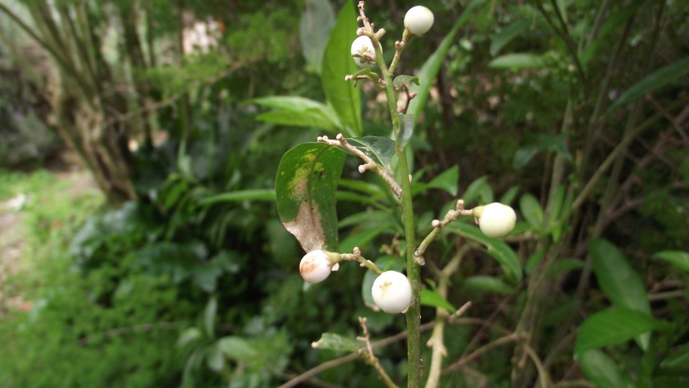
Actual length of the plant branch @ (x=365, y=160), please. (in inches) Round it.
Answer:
Around 1 inch
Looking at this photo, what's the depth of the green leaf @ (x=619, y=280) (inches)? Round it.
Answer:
Around 11 inches
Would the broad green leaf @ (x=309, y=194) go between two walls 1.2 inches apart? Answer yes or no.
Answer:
Yes
